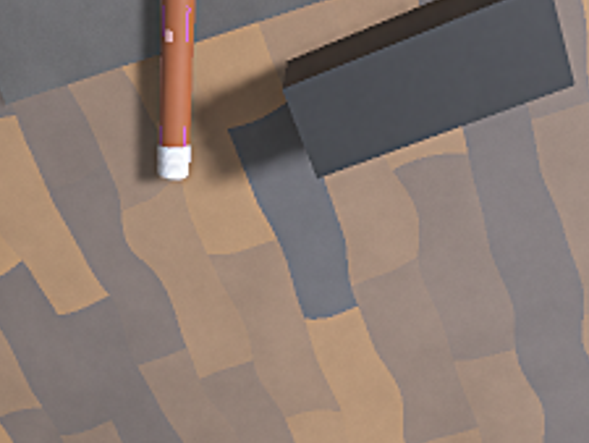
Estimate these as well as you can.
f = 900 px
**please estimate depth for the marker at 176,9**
37.5 centimeters.

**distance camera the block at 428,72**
35.0 centimeters.

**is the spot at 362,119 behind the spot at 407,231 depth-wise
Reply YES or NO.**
NO.

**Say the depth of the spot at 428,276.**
43.5 centimeters.

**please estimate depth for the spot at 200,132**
41.1 centimeters.

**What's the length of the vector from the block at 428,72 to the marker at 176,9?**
10.5 centimeters.

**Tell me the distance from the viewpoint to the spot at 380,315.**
44.3 centimeters.

